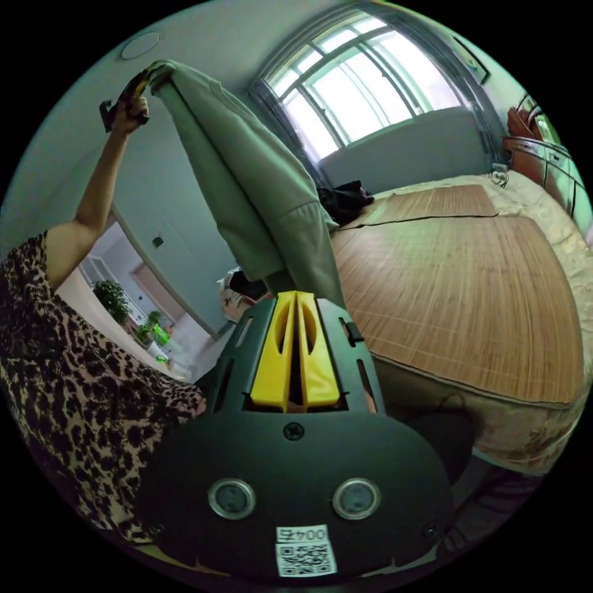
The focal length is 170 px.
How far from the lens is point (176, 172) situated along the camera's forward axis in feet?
4.671

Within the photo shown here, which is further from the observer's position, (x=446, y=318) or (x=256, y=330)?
(x=446, y=318)

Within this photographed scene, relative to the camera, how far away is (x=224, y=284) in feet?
4.067

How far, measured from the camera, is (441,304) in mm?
304

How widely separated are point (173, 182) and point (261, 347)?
2.449 metres

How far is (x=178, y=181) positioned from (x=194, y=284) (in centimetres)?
129.5

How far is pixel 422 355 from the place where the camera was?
10.03 inches

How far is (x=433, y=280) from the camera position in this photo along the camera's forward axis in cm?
36.6

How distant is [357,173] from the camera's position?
1.888 metres

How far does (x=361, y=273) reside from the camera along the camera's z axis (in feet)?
1.838

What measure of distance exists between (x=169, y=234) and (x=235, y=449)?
7.394 ft

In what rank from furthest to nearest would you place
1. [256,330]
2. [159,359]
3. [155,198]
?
[159,359] → [155,198] → [256,330]

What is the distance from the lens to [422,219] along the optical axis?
61.8 centimetres

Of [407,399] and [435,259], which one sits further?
[435,259]

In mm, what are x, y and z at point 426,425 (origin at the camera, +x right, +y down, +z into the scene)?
(201, 193, 177)

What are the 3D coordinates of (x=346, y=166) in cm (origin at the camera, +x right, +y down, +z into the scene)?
(69.3, -186.8, 192.3)

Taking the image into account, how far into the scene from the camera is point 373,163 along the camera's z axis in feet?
5.380

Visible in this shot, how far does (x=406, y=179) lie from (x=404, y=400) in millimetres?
2315

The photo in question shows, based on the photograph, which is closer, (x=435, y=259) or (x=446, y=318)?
(x=446, y=318)

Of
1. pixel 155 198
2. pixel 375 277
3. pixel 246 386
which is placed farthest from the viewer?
pixel 155 198

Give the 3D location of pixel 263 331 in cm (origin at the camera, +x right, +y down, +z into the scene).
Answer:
(-1.7, 1.6, 8.6)

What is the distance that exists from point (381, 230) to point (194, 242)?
1.942 m

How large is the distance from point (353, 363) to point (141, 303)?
16.559 feet
